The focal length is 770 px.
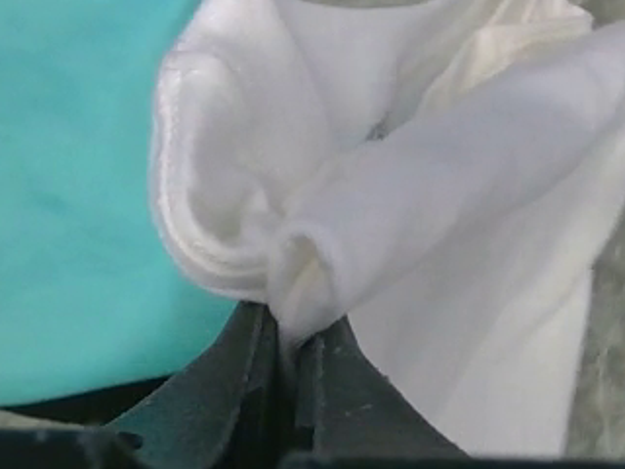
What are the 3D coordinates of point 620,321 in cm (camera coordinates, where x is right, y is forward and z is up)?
(14.2, 35.0, -4.0)

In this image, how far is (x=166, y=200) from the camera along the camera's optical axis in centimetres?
15.5

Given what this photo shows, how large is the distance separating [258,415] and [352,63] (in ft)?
0.385

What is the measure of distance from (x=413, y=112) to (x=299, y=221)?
7.2 centimetres

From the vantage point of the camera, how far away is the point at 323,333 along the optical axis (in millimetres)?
116

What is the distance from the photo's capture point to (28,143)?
27.3 centimetres

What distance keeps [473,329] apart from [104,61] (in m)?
0.158

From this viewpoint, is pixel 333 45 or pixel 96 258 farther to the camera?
pixel 96 258

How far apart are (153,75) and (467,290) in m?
0.137

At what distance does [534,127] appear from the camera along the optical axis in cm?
18.3

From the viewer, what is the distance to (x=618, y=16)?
0.341 meters

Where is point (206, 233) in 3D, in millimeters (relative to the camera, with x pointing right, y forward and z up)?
(-20, 145, 0)

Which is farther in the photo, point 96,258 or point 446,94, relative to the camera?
point 96,258

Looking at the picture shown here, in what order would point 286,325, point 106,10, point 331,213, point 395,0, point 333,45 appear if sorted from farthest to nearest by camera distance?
point 395,0 > point 106,10 > point 333,45 > point 331,213 > point 286,325

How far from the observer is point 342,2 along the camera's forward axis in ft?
1.122

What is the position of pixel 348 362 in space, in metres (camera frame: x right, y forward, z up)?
(0.005, 0.103, -0.017)

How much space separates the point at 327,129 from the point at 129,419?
0.105 meters

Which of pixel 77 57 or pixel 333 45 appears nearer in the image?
pixel 333 45

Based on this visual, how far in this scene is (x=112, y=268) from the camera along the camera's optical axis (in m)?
0.274

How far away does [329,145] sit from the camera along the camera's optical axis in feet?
0.579

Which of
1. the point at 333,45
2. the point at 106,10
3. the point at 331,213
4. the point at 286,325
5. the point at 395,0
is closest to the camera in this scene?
the point at 286,325

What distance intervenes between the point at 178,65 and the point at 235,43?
0.014 meters

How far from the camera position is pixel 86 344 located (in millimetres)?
273
